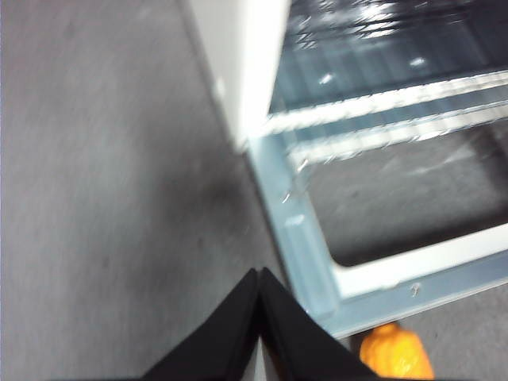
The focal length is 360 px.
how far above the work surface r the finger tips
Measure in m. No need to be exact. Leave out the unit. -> 0.17
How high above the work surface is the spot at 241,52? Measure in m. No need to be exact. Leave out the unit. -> 0.14
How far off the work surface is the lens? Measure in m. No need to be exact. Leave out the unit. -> 0.30
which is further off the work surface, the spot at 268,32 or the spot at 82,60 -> spot at 268,32
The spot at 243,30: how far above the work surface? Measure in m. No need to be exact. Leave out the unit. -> 0.15
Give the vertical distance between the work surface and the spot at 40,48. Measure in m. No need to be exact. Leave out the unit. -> 0.00
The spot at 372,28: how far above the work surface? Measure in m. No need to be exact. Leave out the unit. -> 0.02
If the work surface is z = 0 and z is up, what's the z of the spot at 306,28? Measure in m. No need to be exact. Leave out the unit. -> 0.03
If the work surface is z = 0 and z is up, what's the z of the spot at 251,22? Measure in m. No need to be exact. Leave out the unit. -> 0.16
